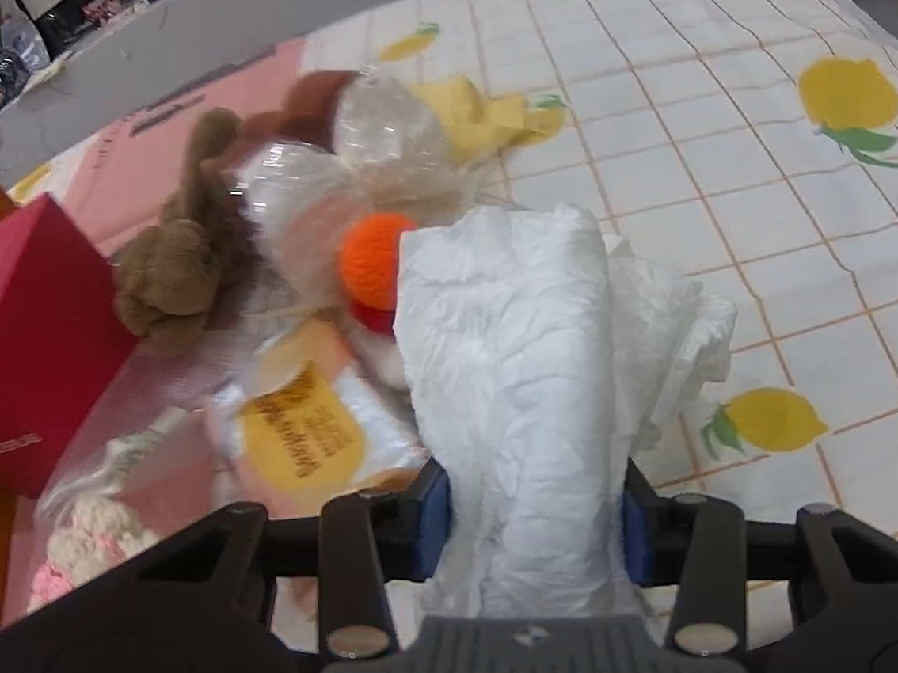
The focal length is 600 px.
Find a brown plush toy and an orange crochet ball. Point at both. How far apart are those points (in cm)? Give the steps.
Brown plush toy: at (171, 272), depth ≈ 24.8 cm
Orange crochet ball: at (369, 248), depth ≈ 24.1 cm
Gap across the image ≈ 10.6 cm
Depth gap = 24.8 − 24.1 = 0.7 cm
Straight-line distance = √(gap across the image² + depth gap²) = √(10.6² + 0.7²) = 10.6 cm
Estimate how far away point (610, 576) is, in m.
0.105
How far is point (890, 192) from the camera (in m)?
0.275
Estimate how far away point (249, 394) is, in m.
0.240
